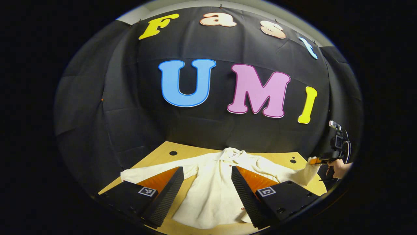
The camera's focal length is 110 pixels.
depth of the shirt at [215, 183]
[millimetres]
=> about 389 mm
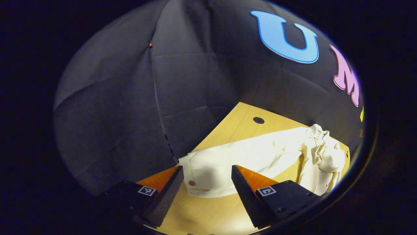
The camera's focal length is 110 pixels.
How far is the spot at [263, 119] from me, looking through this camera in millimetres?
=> about 469 mm
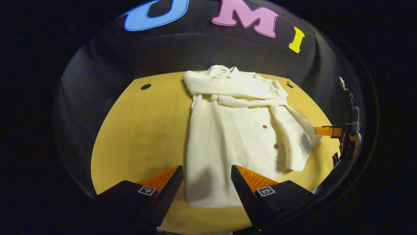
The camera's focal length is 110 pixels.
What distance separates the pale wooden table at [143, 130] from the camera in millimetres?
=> about 244 mm
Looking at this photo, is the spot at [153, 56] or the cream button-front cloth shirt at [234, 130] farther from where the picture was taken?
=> the spot at [153, 56]
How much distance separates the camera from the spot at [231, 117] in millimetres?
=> about 275 mm
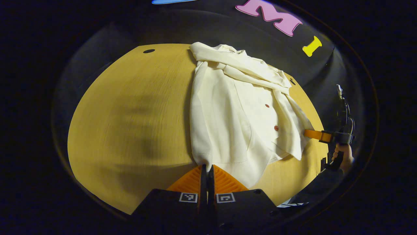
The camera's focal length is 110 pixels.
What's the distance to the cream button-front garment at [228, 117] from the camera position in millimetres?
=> about 190 mm
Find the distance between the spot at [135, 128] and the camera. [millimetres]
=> about 153 mm
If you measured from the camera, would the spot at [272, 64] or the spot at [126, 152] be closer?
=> the spot at [126, 152]
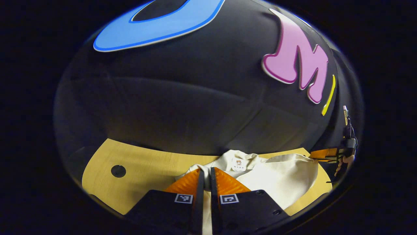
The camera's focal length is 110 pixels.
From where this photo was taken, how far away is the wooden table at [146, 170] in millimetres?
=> about 252 mm
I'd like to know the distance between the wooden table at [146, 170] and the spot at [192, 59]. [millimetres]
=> about 354 mm
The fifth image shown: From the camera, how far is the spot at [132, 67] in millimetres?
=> about 133 mm
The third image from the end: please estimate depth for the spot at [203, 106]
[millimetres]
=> about 294 mm
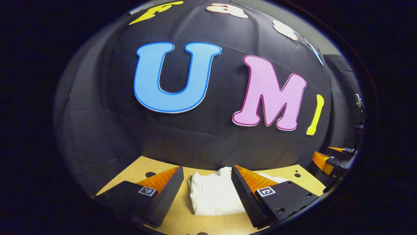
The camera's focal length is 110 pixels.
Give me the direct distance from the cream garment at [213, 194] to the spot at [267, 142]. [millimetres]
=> about 352 mm
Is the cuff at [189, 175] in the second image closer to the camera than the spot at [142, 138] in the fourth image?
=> nope
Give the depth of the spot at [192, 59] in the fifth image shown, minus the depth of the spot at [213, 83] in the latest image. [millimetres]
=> -186 mm
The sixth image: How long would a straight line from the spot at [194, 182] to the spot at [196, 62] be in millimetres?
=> about 509 mm
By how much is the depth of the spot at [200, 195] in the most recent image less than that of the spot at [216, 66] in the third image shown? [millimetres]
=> 182 mm
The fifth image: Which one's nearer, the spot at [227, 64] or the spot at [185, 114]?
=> the spot at [227, 64]
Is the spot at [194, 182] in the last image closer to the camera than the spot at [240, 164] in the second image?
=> nope
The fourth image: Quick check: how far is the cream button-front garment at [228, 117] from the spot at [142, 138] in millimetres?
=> about 159 mm
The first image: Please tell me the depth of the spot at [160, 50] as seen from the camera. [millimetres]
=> about 472 mm
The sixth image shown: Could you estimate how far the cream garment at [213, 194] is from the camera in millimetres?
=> about 316 mm
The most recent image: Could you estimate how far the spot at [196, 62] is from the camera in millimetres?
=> about 303 mm
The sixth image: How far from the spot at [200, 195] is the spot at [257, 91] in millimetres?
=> about 490 mm
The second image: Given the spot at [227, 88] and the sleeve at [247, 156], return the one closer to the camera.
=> the sleeve at [247, 156]
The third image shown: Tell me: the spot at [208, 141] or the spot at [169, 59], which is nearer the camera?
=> the spot at [208, 141]
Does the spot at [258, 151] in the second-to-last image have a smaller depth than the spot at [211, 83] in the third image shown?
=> nope
